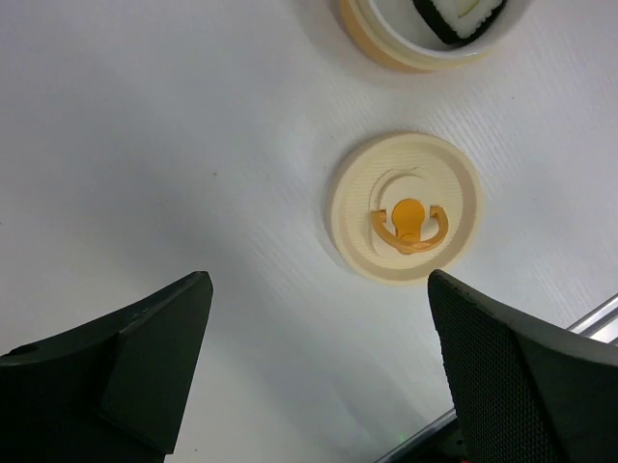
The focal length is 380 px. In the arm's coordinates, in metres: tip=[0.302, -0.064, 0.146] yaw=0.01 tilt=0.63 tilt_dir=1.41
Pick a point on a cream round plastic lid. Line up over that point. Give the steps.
Cream round plastic lid: pixel (407, 204)
Where the gripper would land: (295, 211)
Error right in the image ≈ 0.079 m
Error up in the image ≈ 0.005 m
Image right, in the arm's axes = (cos(yaw), sin(yaw)) = (cos(0.01), sin(0.01)) = (1.000, 0.010)
Image up, in the arm's axes = (-sin(yaw), cos(yaw)) = (-0.010, 1.000)
Move = error right × image right + error up × image up = 0.079 × (1.000, 0.010) + 0.005 × (-0.010, 1.000) = (0.079, 0.006) m
Goal = tip + move = (0.302, -0.064) + (0.079, 0.006) = (0.381, -0.058) m
Distance to move = √(0.079² + 0.006²) = 0.079 m
Lined up before the move (within 0.02 m)? 0.079 ≥ 0.02, so no
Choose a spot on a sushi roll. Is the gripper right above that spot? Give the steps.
Sushi roll: pixel (458, 21)
Where the gripper would land: (295, 211)
Error right in the image ≈ 0.098 m
Error up in the image ≈ 0.121 m
Image right, in the arm's axes = (cos(yaw), sin(yaw)) = (cos(0.01), sin(0.01)) = (1.000, 0.010)
Image up, in the arm's axes = (-sin(yaw), cos(yaw)) = (-0.010, 1.000)
Move = error right × image right + error up × image up = 0.098 × (1.000, 0.010) + 0.121 × (-0.010, 1.000) = (0.097, 0.122) m
Goal = tip + move = (0.302, -0.064) + (0.097, 0.122) = (0.399, 0.058) m
Distance to move = √(0.097² + 0.122²) = 0.156 m
Lined up (within 0.02 m)? 0.156 ≥ 0.02, so no
